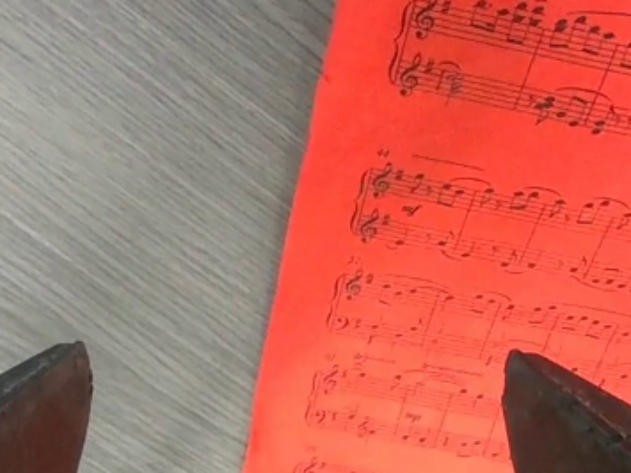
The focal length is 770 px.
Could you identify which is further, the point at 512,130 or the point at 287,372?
the point at 287,372

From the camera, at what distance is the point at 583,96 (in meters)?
0.214

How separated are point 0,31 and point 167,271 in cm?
8.9

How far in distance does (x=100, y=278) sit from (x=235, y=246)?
0.155 ft

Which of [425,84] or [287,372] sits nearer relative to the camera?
[425,84]

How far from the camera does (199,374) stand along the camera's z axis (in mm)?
263

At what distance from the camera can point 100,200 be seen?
9.69 inches

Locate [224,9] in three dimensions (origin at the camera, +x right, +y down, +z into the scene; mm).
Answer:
(-27, -66, 227)

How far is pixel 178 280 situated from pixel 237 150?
4.8cm

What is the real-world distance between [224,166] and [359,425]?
9.9 cm

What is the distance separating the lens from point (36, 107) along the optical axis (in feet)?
0.782

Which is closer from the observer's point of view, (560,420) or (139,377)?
(560,420)

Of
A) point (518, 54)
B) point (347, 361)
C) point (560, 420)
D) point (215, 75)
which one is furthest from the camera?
point (347, 361)

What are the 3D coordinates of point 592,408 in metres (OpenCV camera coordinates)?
(0.040, 0.025, 0.109)

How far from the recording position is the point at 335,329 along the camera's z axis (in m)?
0.249

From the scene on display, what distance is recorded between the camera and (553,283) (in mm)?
239

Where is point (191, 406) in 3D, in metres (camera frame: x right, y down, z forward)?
(-0.044, 0.060, 0.267)

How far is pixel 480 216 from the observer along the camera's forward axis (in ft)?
0.758

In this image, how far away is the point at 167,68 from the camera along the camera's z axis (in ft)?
0.763

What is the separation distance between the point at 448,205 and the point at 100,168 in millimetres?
109

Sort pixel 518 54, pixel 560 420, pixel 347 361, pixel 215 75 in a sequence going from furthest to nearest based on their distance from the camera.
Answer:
pixel 347 361 > pixel 215 75 > pixel 518 54 > pixel 560 420

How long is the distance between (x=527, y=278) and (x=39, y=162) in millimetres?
157

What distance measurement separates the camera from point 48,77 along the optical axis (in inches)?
9.27
